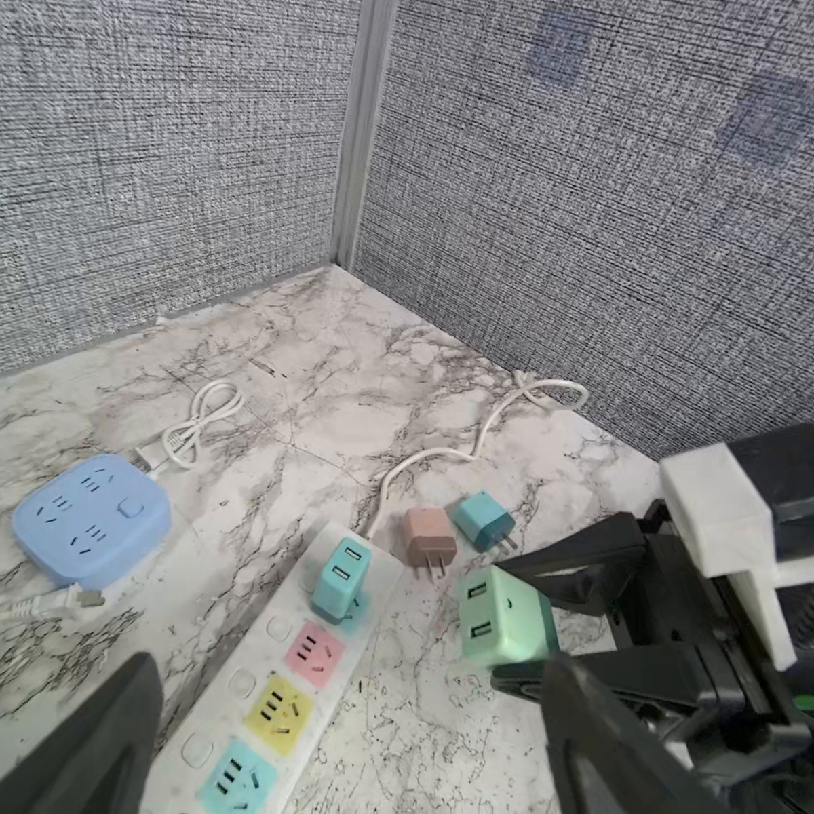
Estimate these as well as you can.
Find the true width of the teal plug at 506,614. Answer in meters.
About 0.05m
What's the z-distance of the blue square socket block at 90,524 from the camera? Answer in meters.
About 0.35m
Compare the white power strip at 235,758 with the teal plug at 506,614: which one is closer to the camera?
The teal plug
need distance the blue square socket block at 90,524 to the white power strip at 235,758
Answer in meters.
About 0.19m
